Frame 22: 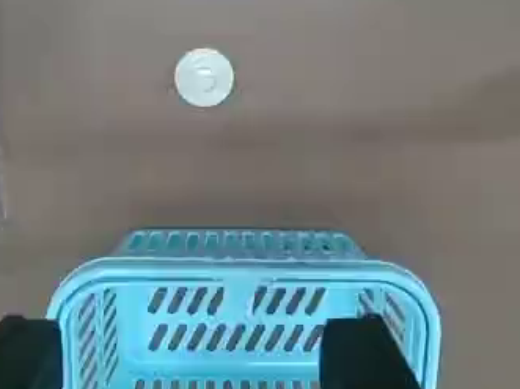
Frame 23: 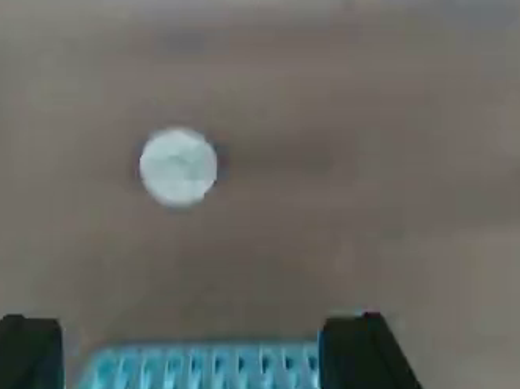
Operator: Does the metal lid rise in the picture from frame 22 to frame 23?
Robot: no
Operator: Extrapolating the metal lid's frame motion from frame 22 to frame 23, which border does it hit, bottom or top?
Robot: bottom
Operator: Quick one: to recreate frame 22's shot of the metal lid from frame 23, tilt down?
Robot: yes
